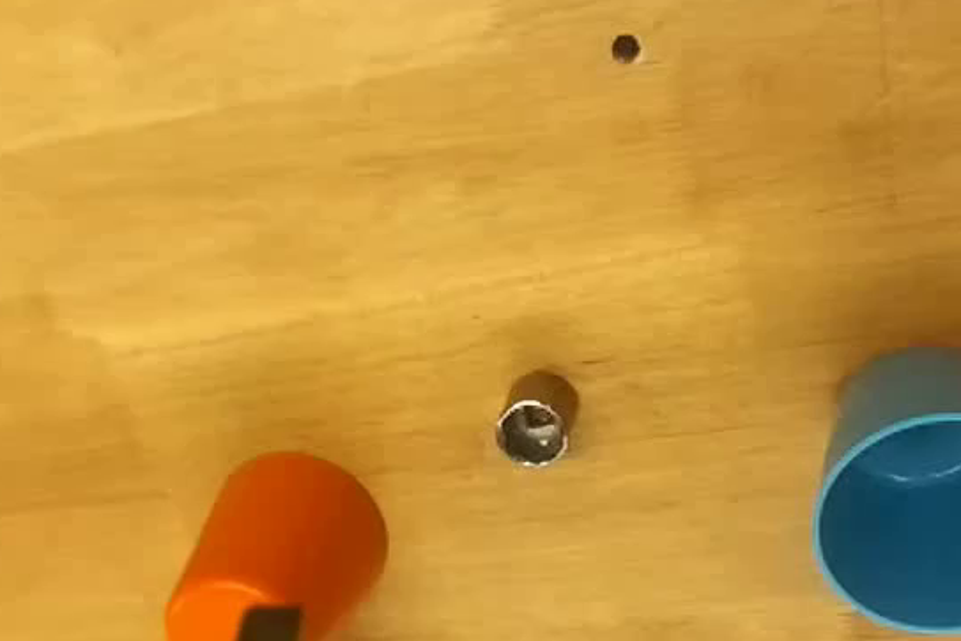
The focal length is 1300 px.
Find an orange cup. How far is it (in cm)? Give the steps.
Location: (289, 549)
Endpoints: (199, 540), (348, 615)
Apparent size = sqrt((348 - 199)^2 + (615 - 540)^2) = 167 px
Real size: about 6.4 cm
Distance = focal length * real size / apparent size = 1300 * 6.4 / 167 = 49.8 cm
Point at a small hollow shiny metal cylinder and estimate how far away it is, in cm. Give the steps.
Location: (540, 402)
Endpoints: (522, 466), (553, 372)
Apparent size = sqrt((553 - 522)^2 + (466 - 372)^2) = 99 px
Real size: about 3.7 cm
Distance = focal length * real size / apparent size = 1300 * 3.7 / 99 = 48.6 cm
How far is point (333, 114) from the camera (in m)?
0.466
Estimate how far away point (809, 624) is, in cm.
52.0
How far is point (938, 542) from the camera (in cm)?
43.2
